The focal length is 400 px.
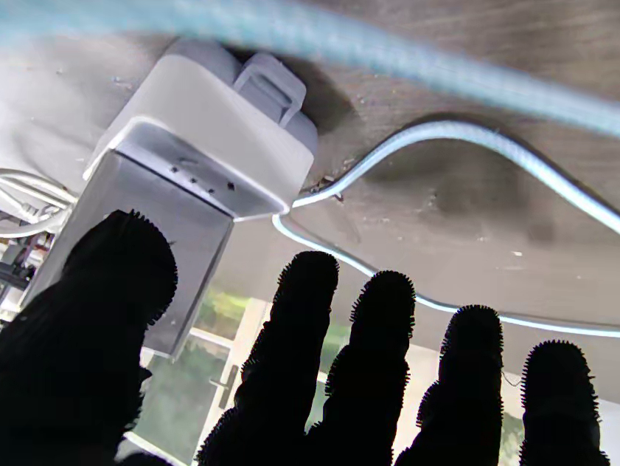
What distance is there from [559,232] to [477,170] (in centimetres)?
4.2

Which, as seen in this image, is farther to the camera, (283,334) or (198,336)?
(198,336)

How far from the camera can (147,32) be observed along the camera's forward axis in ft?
0.366

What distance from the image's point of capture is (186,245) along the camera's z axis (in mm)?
142

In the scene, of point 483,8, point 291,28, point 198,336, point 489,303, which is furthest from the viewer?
point 198,336

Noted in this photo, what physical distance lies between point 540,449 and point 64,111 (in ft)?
0.731

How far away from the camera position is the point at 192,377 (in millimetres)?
689

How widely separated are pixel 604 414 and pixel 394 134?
1.466ft

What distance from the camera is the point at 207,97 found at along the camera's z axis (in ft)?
0.347

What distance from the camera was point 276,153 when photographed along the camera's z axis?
0.116m

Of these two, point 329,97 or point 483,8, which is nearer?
point 483,8

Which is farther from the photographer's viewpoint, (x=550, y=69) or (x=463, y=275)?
(x=463, y=275)

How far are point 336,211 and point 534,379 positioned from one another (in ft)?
0.345

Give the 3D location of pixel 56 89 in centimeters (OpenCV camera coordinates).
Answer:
(-10.2, -5.8, 17.0)

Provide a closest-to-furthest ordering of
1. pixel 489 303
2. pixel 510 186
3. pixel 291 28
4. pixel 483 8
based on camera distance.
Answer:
1. pixel 483 8
2. pixel 291 28
3. pixel 510 186
4. pixel 489 303

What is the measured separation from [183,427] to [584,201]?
709 mm

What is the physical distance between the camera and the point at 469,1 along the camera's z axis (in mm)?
70

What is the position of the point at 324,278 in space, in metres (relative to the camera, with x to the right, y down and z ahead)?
(0.004, 0.013, 0.114)

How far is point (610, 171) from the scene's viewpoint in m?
0.096

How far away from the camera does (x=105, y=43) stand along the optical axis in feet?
0.408

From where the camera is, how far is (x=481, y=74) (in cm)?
8.3

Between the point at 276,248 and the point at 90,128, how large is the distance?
15.8 centimetres

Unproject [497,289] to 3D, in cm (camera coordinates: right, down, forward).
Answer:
(10.1, 3.1, 21.0)
